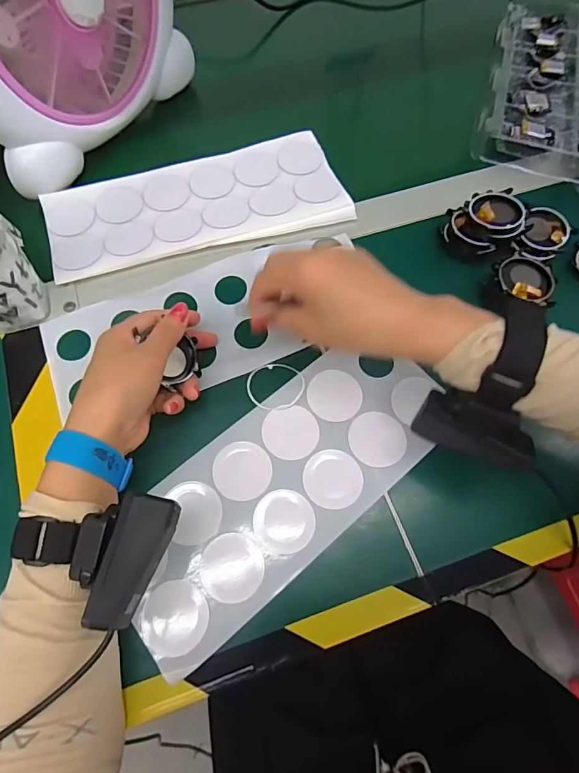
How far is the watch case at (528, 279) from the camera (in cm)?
35.8
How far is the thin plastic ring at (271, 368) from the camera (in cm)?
34.6
